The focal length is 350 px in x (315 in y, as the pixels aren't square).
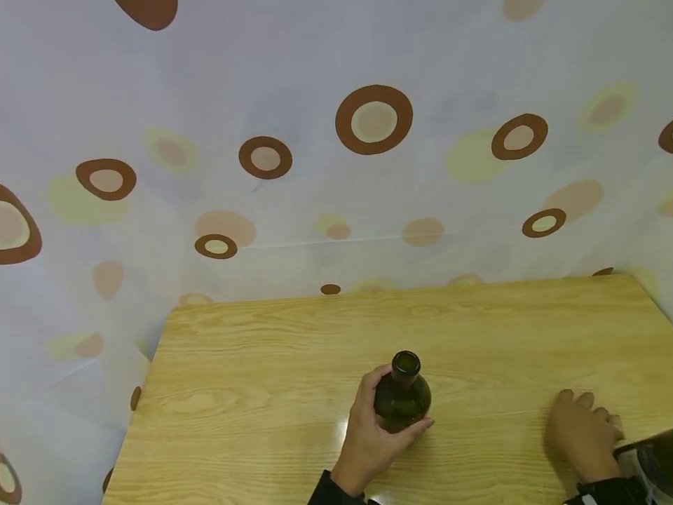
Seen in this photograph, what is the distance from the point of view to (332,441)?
559mm

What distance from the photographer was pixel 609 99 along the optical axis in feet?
1.472

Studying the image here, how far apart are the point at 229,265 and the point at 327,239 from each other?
8.10 inches

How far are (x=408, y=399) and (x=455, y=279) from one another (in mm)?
408

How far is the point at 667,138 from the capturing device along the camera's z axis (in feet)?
1.588

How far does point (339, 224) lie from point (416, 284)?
0.249 meters

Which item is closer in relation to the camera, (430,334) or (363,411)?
(363,411)

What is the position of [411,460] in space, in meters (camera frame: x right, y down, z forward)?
(0.114, 0.350, 0.525)

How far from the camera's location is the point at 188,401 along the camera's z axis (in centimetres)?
63.0

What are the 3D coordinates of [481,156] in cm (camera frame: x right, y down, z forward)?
(20.9, -15.3, 49.9)

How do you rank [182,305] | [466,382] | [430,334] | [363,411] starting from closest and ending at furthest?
1. [363,411]
2. [466,382]
3. [430,334]
4. [182,305]

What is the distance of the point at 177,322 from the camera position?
747mm

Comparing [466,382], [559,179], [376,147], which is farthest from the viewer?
[466,382]

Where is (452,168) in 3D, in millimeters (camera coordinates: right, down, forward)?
(172, -138, 513)

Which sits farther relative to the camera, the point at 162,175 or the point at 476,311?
the point at 476,311

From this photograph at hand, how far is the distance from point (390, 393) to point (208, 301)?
509mm

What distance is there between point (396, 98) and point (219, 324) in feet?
1.919

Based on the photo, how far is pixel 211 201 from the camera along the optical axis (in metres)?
0.546

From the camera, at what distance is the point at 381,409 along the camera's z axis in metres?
0.420

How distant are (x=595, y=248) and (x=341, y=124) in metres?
0.563

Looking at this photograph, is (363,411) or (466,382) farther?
(466,382)

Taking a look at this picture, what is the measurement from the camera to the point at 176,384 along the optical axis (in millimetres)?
652

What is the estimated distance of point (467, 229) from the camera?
2.043 ft
